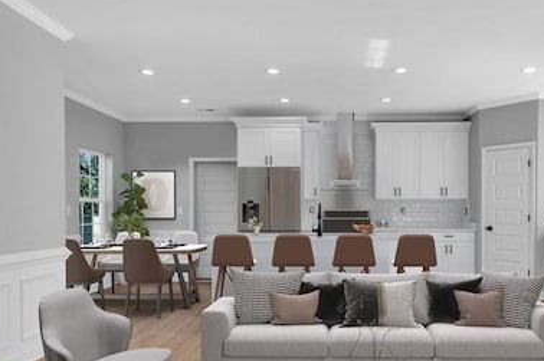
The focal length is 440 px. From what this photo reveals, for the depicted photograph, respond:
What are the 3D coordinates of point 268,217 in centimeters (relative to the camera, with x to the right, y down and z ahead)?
(-3, 60, 703)

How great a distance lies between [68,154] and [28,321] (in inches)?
126

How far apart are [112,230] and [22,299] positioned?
3.97 m

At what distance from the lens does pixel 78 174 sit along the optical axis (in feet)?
21.7

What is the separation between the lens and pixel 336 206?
24.4ft

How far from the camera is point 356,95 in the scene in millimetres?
6203

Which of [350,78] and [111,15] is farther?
[350,78]

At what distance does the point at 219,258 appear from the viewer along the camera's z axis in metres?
4.99

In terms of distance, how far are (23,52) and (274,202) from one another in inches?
157

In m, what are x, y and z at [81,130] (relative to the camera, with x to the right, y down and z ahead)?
(-2.67, -0.69, 6.76)

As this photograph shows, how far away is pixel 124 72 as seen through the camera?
5.49 m

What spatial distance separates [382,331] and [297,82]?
3493mm

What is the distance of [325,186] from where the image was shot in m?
7.45

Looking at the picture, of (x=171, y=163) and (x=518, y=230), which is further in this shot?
(x=171, y=163)

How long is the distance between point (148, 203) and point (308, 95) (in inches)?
136

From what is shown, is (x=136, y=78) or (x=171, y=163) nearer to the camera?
(x=136, y=78)

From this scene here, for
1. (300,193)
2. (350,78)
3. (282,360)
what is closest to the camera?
(282,360)

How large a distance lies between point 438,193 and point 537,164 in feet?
5.20

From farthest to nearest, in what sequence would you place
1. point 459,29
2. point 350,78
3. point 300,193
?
point 300,193 → point 350,78 → point 459,29

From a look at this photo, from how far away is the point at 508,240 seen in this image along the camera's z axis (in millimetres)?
5978

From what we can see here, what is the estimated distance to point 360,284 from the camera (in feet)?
11.2

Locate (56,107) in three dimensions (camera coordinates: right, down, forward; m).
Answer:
(-1.90, -0.64, 4.29)

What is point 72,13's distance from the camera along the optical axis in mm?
3923
